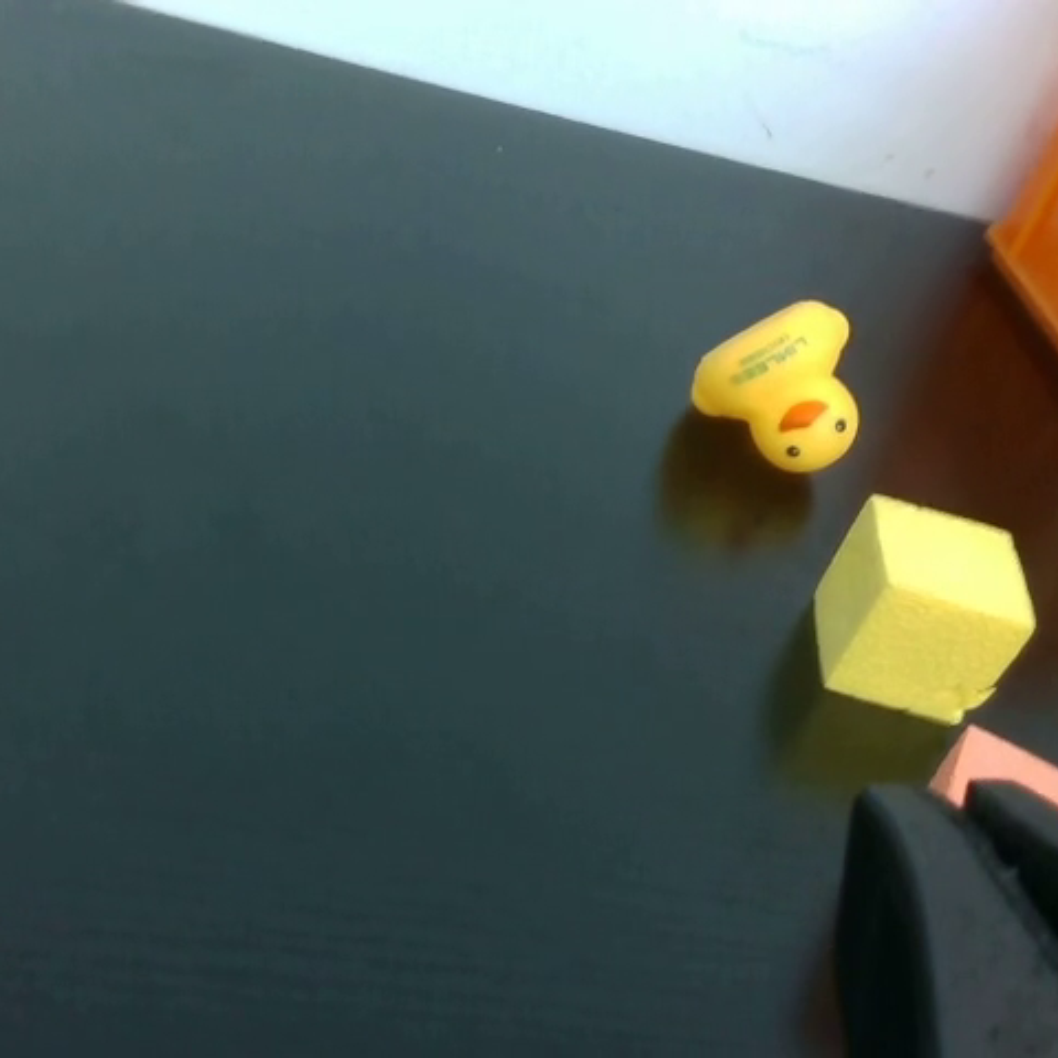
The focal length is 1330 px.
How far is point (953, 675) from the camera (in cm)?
32.5
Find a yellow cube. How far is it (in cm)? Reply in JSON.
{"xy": [926, 618], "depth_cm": 31.7}
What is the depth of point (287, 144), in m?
0.503
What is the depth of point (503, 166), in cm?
53.5
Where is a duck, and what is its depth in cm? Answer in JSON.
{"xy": [770, 375], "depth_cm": 39.0}
